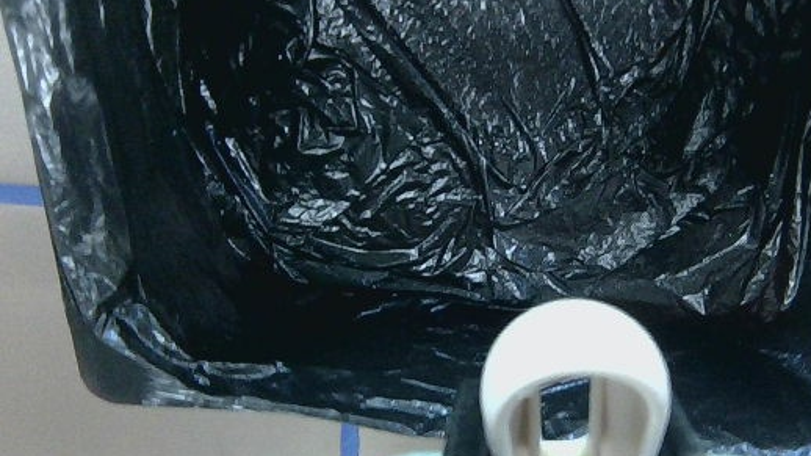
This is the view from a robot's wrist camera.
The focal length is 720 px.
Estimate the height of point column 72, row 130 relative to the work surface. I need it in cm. about 11 cm
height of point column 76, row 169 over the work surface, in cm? about 11 cm
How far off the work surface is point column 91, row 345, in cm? about 12 cm
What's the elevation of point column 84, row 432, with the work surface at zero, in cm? about 0 cm
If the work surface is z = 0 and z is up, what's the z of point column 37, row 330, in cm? about 0 cm
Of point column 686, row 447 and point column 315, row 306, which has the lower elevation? point column 315, row 306
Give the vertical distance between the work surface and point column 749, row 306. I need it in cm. about 2 cm
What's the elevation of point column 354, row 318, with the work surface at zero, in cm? about 2 cm
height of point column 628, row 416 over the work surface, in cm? about 23 cm
